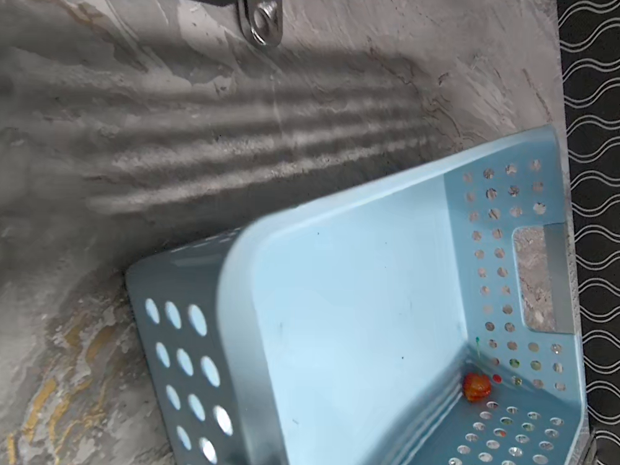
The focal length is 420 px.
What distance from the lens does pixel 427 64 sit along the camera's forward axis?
34.8 cm

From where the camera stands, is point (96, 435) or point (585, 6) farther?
point (585, 6)

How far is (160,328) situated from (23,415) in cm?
4.9

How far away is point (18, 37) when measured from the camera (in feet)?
0.46

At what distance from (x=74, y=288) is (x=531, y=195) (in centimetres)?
28.1

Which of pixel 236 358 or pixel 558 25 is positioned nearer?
pixel 236 358

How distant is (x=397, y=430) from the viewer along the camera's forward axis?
0.882ft

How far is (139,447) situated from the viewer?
152mm

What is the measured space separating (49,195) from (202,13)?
0.338 ft

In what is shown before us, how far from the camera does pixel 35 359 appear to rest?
0.13 meters

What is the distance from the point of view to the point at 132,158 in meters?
0.16

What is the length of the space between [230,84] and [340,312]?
0.12 meters

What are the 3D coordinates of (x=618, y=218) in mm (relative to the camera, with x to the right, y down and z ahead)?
(498, -18, 679)

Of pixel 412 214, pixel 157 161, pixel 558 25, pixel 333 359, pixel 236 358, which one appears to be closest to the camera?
pixel 236 358

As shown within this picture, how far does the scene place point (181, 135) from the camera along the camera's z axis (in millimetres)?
179

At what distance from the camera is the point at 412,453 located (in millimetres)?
278

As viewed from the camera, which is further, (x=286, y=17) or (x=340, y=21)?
(x=340, y=21)

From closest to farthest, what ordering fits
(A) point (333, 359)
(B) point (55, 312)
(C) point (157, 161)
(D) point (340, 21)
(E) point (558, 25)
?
(B) point (55, 312)
(C) point (157, 161)
(A) point (333, 359)
(D) point (340, 21)
(E) point (558, 25)

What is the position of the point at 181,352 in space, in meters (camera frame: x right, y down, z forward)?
(-0.041, 0.036, 0.130)

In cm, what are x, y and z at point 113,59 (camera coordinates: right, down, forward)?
(-7.4, -6.0, 16.1)

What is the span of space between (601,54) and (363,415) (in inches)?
28.30

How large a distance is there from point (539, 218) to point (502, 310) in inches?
2.98

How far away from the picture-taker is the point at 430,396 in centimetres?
30.0
